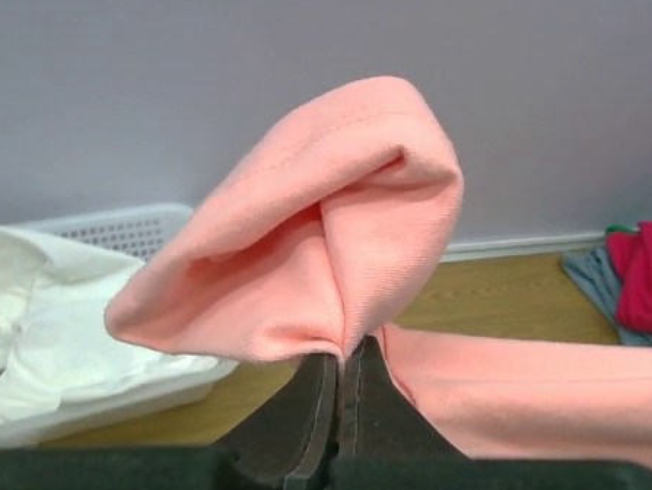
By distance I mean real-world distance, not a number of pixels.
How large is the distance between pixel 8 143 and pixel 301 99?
314 millimetres

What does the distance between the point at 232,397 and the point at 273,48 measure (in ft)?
1.287

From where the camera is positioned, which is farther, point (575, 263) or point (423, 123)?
point (575, 263)

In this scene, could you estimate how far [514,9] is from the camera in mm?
631

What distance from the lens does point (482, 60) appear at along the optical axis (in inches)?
26.33

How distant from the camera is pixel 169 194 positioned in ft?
2.379

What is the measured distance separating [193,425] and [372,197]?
0.572 m

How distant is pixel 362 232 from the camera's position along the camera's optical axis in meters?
0.135

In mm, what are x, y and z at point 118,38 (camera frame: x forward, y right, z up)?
(574, -198, 198)

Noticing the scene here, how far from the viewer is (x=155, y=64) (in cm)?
60.1

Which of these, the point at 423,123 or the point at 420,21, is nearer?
the point at 423,123

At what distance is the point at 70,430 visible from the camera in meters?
0.606

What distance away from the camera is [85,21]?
0.556 metres

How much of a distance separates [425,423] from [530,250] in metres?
0.881

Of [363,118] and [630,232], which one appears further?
[630,232]

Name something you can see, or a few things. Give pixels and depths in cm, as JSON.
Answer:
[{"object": "white t-shirt", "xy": [5, 318], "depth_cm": 68.7}, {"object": "white lattice basket", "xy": [123, 390], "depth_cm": 54.5}]

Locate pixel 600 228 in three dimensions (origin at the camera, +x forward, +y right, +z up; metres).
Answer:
(0.954, 0.475, 0.029)

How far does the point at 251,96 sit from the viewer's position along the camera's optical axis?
2.124 feet
